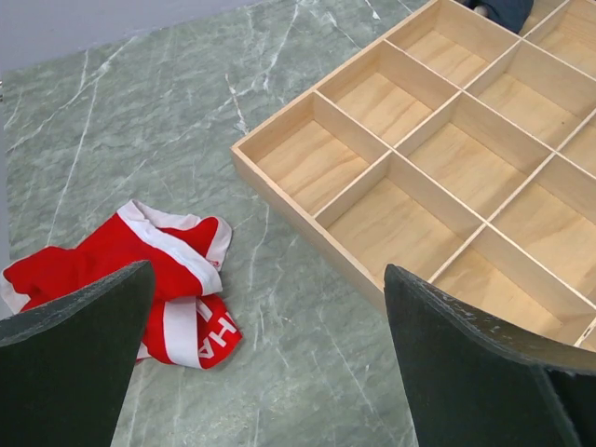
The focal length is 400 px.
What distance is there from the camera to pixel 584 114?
1.515 feet

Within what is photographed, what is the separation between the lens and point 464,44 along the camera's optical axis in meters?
0.52

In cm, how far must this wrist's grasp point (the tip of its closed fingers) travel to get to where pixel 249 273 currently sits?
24.8

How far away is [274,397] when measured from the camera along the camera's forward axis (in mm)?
343

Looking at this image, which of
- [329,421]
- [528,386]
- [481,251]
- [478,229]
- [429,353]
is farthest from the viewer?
[481,251]

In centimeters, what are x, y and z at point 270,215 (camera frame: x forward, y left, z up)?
(42.0, 2.9, 0.8)

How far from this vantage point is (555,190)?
0.42m

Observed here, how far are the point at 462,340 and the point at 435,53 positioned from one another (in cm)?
51.4

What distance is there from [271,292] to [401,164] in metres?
0.18

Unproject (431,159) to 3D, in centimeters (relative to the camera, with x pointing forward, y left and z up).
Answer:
(44.6, -14.6, 7.0)

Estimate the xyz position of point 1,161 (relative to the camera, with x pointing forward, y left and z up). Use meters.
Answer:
(0.464, 0.355, 0.074)

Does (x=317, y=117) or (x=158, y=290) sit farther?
(x=317, y=117)

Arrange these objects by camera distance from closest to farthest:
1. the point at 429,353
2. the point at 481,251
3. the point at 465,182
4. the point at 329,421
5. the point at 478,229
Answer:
the point at 429,353
the point at 329,421
the point at 478,229
the point at 481,251
the point at 465,182

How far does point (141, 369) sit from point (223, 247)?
13.5cm

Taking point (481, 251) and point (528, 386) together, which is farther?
point (481, 251)

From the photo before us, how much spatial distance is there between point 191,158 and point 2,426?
405 millimetres

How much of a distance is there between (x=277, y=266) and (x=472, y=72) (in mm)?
347

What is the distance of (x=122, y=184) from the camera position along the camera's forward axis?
17.26 inches

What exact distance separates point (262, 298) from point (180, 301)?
0.08 meters

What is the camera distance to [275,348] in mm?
361

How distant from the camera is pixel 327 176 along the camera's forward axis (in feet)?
1.43

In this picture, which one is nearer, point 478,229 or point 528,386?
point 528,386

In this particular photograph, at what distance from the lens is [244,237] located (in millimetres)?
409

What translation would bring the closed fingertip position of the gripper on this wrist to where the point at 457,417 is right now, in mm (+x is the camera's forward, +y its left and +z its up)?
(-61, -46, -24)

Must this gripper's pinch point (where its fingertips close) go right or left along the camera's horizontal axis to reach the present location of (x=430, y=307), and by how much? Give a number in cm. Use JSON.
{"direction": "right", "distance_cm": 4.5}

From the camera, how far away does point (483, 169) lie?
439 millimetres

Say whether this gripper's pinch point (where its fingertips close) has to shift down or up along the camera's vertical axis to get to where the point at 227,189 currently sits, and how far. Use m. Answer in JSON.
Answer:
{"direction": "up", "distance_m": 0.055}
